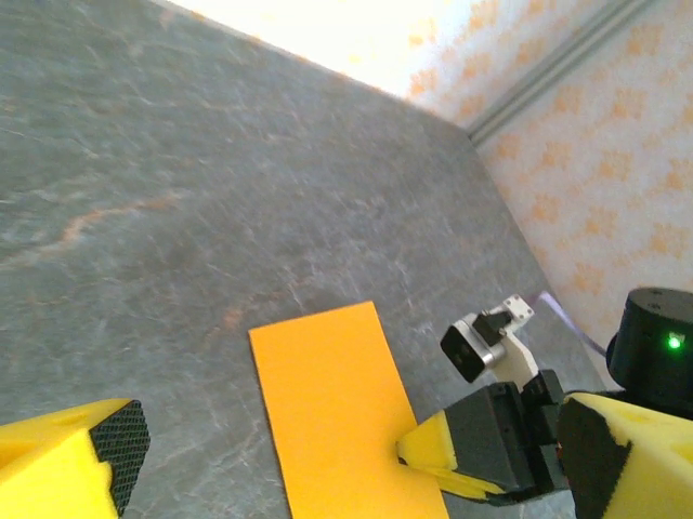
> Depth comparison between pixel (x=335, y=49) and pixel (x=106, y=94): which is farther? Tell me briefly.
pixel (x=335, y=49)
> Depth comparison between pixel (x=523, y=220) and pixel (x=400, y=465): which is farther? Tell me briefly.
pixel (x=523, y=220)
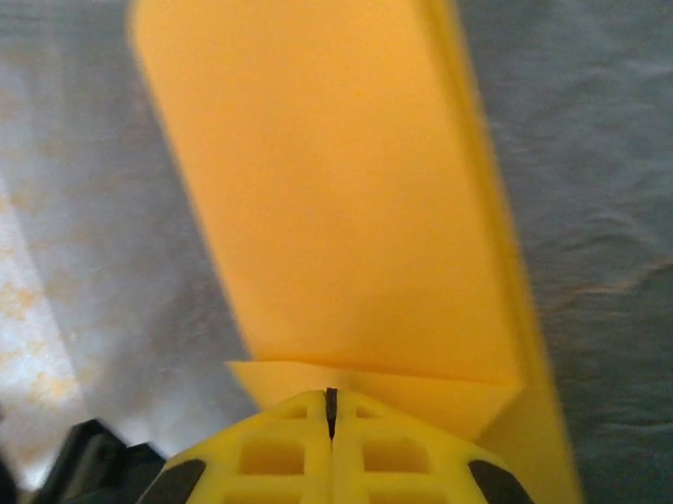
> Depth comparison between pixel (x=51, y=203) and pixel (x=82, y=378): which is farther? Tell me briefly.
pixel (x=82, y=378)
